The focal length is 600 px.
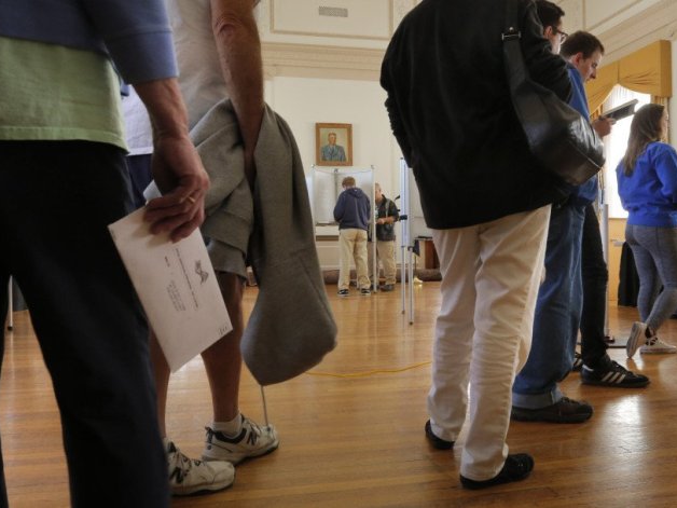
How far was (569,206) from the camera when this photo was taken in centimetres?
197

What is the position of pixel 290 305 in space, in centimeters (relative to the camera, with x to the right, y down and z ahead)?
(-10, 10, 120)

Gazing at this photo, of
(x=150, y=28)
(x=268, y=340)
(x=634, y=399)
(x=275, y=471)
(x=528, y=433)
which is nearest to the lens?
(x=150, y=28)

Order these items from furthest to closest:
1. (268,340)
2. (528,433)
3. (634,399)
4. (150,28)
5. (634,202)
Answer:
(634,202)
(634,399)
(528,433)
(268,340)
(150,28)

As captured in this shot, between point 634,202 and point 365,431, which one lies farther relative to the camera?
point 634,202

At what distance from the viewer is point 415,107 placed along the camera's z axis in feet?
5.26

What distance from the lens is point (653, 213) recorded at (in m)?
3.25

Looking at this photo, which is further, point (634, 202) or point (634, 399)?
point (634, 202)

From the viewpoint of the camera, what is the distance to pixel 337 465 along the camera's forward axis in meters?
1.58

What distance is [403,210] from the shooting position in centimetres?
482

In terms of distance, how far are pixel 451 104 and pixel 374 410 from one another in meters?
1.11

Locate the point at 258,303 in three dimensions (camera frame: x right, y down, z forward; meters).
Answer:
(-0.16, 0.10, 1.22)

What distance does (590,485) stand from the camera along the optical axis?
4.70 ft

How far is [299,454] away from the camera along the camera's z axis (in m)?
1.66

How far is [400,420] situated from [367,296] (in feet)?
16.5

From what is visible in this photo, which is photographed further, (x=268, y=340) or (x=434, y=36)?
(x=434, y=36)

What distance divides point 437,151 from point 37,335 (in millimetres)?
1102

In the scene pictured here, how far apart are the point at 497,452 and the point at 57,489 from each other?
1053 mm

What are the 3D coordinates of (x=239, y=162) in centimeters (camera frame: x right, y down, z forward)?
(-21, -20, 128)

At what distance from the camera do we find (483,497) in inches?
53.8

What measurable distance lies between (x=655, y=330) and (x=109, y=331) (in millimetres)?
3265

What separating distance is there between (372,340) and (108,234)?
3118mm

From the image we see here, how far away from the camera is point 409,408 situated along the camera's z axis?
2111mm
